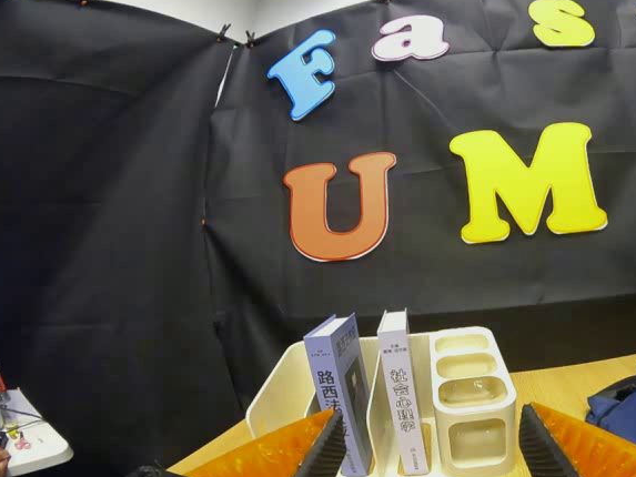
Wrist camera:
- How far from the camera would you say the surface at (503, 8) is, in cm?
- Its depth is about 71.2cm.
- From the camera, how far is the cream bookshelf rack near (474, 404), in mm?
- The depth is 330mm.
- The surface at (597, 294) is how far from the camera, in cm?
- The camera is 55.8cm from the surface at (597, 294).
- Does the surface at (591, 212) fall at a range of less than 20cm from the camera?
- Nope
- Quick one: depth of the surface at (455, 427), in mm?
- About 305mm from the camera.
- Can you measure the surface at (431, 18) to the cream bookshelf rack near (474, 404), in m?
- 1.105m
